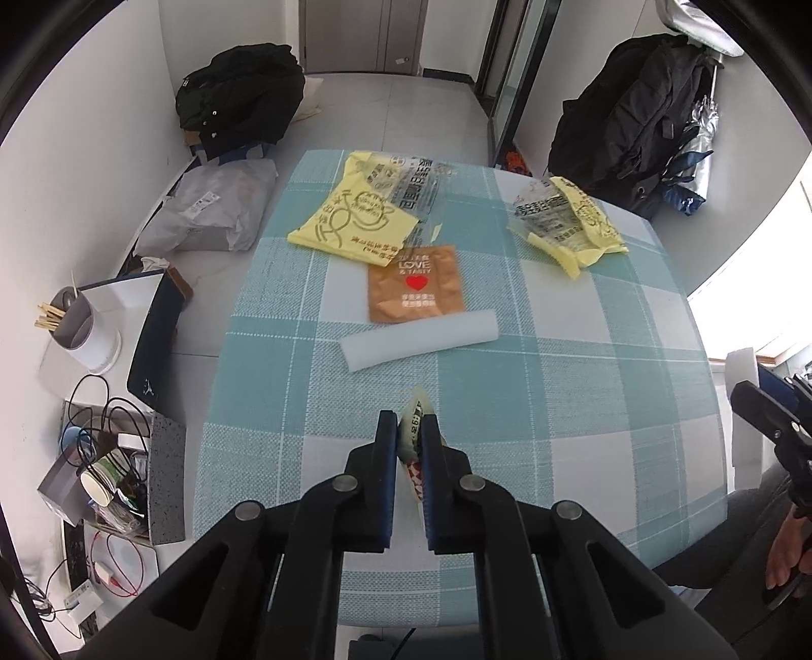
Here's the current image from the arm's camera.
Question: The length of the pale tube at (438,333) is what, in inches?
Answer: around 3.7 inches

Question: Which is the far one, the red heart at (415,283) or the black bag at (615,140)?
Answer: Looks like the black bag.

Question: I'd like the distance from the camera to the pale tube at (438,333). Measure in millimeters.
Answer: 186 millimeters from the camera.

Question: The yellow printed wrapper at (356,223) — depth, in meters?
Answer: Estimated at 0.211 meters.

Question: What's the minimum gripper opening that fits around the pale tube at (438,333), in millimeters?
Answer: Maybe 20 millimeters.

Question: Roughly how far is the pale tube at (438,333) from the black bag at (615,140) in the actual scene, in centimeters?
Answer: Straight line: 47.5 centimeters.

